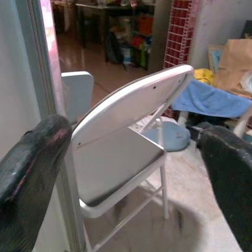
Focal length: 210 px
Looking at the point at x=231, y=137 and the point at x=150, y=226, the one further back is the point at x=150, y=226.
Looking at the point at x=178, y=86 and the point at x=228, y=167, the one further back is the point at x=178, y=86.
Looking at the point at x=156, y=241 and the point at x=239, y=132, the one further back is the point at x=239, y=132.
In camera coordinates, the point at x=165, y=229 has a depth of 0.89 m.
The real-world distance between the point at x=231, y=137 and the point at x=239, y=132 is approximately 1.22 m.
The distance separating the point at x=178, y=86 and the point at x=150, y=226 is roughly 0.63 m.
